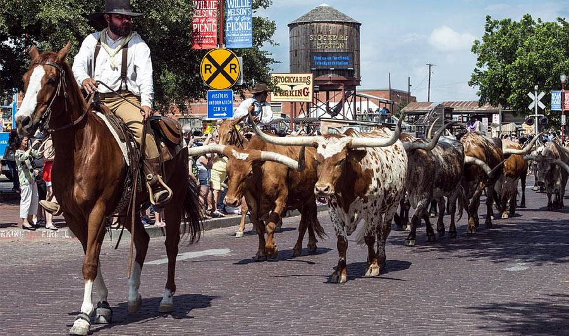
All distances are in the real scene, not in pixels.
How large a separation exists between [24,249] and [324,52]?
6257 centimetres

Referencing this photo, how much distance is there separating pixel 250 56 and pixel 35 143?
15.9 meters

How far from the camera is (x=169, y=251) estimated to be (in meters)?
8.43

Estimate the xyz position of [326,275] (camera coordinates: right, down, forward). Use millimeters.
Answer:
(531, 1354, 10398)

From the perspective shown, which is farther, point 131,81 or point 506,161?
point 506,161

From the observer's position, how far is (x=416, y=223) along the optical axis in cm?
1333

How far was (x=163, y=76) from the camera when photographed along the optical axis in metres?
30.7

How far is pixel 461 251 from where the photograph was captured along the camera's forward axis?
1270 cm

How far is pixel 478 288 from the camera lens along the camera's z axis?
9.23 m

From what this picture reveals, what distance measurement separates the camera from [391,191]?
10.6 m

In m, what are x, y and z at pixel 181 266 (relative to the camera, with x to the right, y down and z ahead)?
(-1.40, 1.35, 11.23)

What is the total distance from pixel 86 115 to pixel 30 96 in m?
0.68

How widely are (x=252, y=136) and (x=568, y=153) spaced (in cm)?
1256

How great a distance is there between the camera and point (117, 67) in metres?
7.98

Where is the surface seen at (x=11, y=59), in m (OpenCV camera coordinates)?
(-8.32, -3.32, 25.06)

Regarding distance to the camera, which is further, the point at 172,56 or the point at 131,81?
the point at 172,56

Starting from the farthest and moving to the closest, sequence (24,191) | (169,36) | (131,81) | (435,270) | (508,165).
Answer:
(169,36) → (508,165) → (24,191) → (435,270) → (131,81)

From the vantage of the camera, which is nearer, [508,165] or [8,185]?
[508,165]

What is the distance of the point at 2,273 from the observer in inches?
421

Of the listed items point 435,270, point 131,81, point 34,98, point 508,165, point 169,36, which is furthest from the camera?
point 169,36

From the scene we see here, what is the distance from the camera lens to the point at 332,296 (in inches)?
347

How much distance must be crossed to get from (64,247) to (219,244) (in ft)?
8.39

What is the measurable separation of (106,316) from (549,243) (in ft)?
27.7
